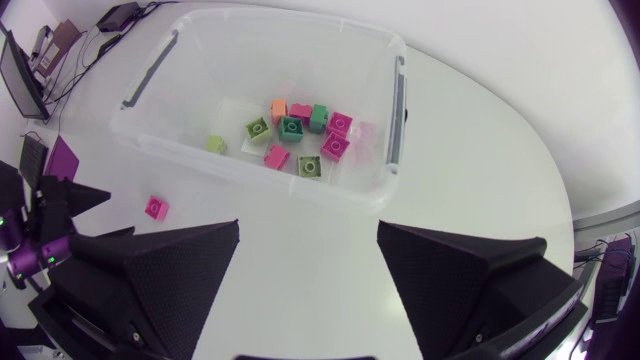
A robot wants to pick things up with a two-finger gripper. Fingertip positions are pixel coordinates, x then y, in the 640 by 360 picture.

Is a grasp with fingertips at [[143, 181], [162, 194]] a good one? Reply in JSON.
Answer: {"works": false, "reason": "finger_hits_object"}

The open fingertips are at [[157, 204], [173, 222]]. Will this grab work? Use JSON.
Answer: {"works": false, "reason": "finger_hits_object"}

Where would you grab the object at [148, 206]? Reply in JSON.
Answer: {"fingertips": [[150, 224], [168, 192]]}

